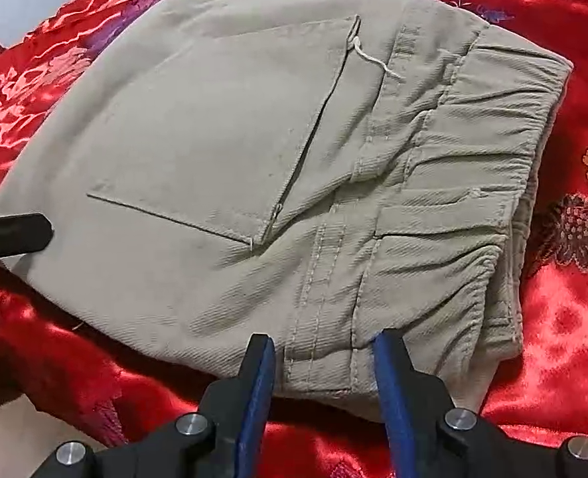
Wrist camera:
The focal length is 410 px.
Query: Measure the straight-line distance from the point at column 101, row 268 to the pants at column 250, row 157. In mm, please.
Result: Close to 80 millimeters.
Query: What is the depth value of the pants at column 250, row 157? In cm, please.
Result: Somewhere near 16.5 centimeters.
